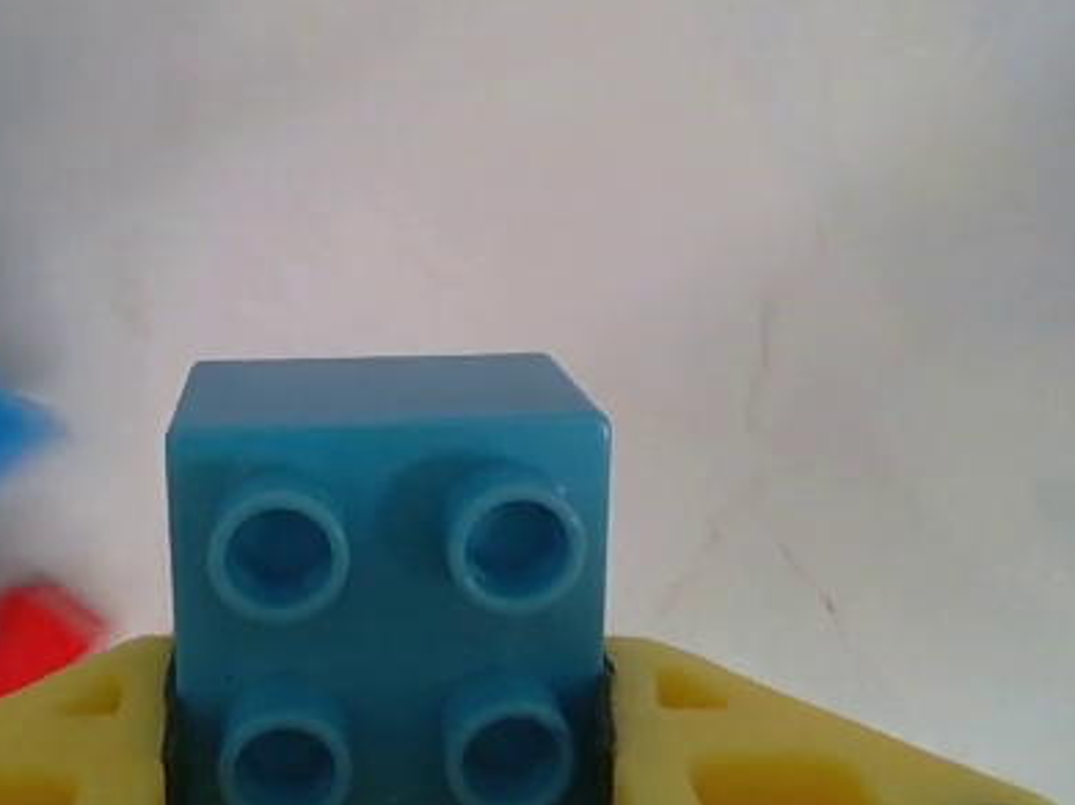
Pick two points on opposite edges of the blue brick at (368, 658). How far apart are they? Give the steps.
True span ≈ 3.1 cm
Opposite edges: (175, 658), (602, 658)
Span in the image = 602 - 175 = 427 px
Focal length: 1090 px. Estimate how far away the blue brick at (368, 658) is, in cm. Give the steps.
Depth = focal length × true span / span in the image = 1090 × 3.1 / 427 = 7.9 cm
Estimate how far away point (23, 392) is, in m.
0.269
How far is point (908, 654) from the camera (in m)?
0.279
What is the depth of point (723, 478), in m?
0.282
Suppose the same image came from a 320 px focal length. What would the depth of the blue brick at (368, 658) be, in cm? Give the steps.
Depth = focal length × true span / span in the image = 320 × 3.1 / 427 = 2.3 cm
